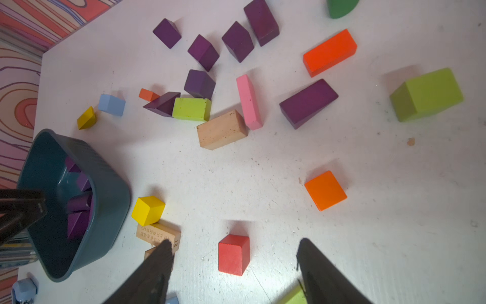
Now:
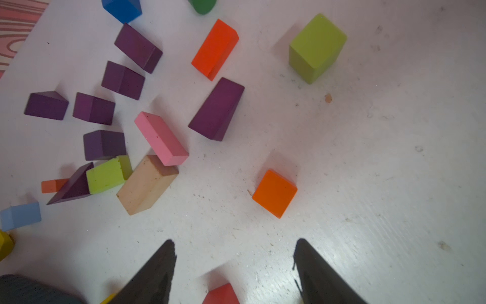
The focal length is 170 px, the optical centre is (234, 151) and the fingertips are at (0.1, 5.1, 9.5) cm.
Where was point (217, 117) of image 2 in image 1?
[305, 109]
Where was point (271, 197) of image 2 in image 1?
[320, 193]
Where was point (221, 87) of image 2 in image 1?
[317, 86]
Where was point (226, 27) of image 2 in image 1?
[350, 39]
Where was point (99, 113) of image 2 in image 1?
[207, 58]
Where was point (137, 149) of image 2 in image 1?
[222, 100]
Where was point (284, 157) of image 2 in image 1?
[344, 169]
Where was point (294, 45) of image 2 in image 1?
[408, 84]
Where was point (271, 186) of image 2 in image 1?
[324, 185]
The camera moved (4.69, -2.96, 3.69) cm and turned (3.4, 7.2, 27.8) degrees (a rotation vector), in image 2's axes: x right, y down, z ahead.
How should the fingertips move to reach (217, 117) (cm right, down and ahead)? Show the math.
Match in image 1: (305, 109)
Lens distortion: small
Without the rotation = (305, 109) rotated by (-3.4, -7.2, -27.8) degrees = (257, 99)
Shift in x = 257 − 217 = 40 px
Pixels from centre = 257 − 234 = 23 px
Depth = (focal length × move right − pixels from centre × move ahead) / shift = (170 × 4.69 − 23 × 3.69) / 40 = (797.3 − 84.87) / 40 = 712.43 / 40 = 17.8 cm
Right of the camera ≈ -1.8 cm
Down from the camera ≈ -3.4 cm
Offset = (right, down, depth) − fingertips = (-1.8, -3.4, 17.8) − (0.1, 5.1, 9.5) = (-1.9, -8.5, 8.3) cm
Between the fingers? no
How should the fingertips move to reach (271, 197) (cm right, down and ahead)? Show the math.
Match in image 1: (320, 193)
Lens distortion: small
Without the rotation = (320, 193) rotated by (-3.4, -7.2, -27.8) degrees = (307, 163)
Shift in x = 307 − 271 = 36 px
Pixels from centre = 307 − 234 = 73 px
Depth = (focal length × move right − pixels from centre × move ahead) / shift = (170 × 4.69 − 73 × 3.69) / 36 = (797.3 − 269.37) / 36 = 527.93 / 36 = 14.7 cm
Right of the camera ≈ 3.2 cm
Down from the camera ≈ 3.7 cm
Offset = (right, down, depth) − fingertips = (3.2, 3.7, 14.7) − (0.1, 5.1, 9.5) = (3.1, -1.4, 5.2) cm
Between the fingers? no
